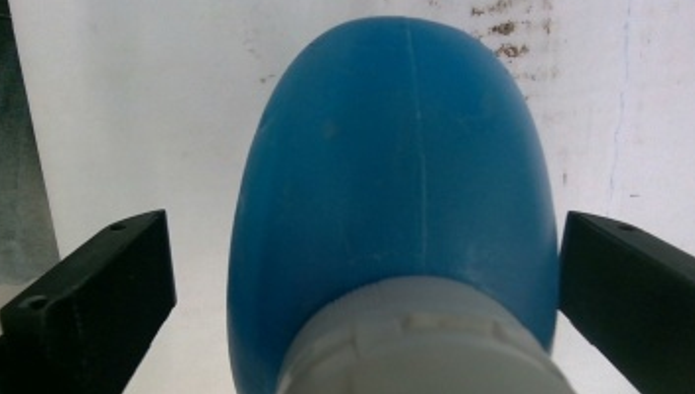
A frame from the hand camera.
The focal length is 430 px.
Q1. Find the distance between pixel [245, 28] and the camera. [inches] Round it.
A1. 8

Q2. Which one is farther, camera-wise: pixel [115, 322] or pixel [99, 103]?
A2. pixel [99, 103]

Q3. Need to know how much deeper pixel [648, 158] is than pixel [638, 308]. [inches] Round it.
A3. 6

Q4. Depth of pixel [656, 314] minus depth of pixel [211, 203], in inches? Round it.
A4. -6

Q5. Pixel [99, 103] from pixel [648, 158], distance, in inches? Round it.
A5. 11

